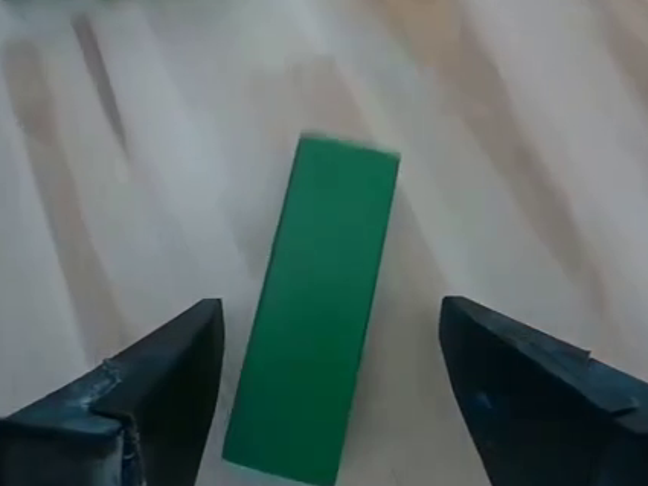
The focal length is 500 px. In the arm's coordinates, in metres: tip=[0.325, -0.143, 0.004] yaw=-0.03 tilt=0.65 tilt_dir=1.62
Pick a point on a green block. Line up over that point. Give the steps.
Green block: pixel (317, 306)
Where the gripper would land: (339, 322)
Gap right in the image ~ -0.004 m
Gap up in the image ~ 0.003 m
Image right, in the arm's axes = (cos(yaw), sin(yaw)) = (cos(-0.03), sin(-0.03)) = (1.000, -0.030)
Image up, in the arm's axes = (-sin(yaw), cos(yaw)) = (0.030, 1.000)
Move = gap right * image right + gap up * image up = -0.004 * (1.000, -0.030) + 0.003 * (0.030, 1.000) = (-0.004, 0.003) m
New position = tip + move = (0.325, -0.143) + (-0.004, 0.003) = (0.321, -0.140) m
Length of the move = sqrt((-0.004)**2 + 0.003**2) = 0.005 m
Lined up to begin with (within 0.02 m)? 0.005 < 0.02, so yes
